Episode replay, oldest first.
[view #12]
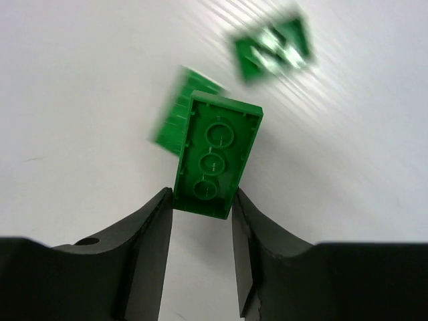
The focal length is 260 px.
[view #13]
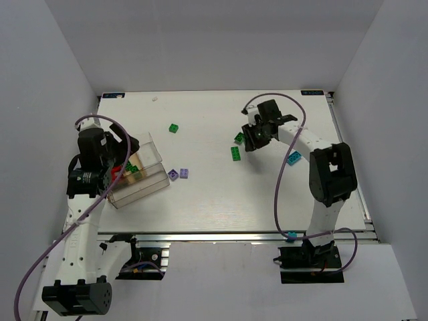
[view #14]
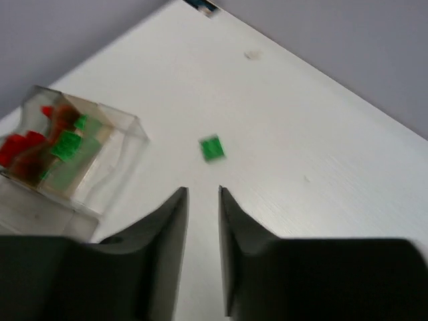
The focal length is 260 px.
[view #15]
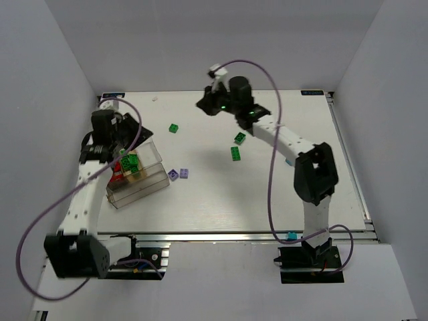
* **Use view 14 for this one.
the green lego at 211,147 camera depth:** 16 inches
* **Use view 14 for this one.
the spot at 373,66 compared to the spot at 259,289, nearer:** the spot at 259,289
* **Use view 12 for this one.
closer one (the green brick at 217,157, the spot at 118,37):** the green brick at 217,157
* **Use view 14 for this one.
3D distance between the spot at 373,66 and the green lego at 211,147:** 10 inches
